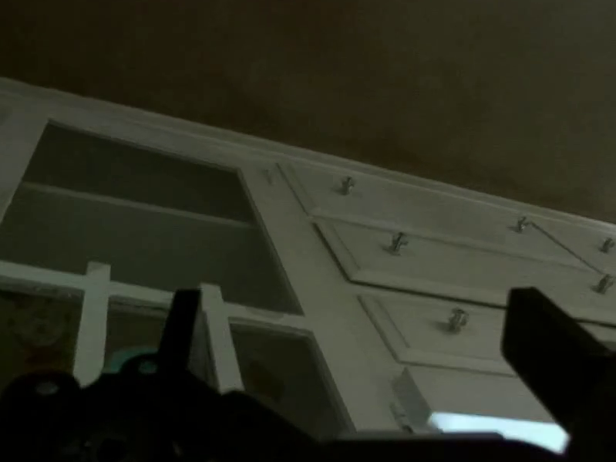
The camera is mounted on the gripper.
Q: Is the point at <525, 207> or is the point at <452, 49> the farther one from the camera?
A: point at <525, 207>
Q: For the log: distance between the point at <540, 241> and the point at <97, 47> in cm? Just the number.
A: 100
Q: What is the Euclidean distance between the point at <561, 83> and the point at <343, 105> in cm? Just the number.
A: 54
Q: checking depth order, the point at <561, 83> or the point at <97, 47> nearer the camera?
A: point at <97, 47>
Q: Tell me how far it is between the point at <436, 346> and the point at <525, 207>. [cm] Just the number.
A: 92
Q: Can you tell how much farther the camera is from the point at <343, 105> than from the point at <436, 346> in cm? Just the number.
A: 59
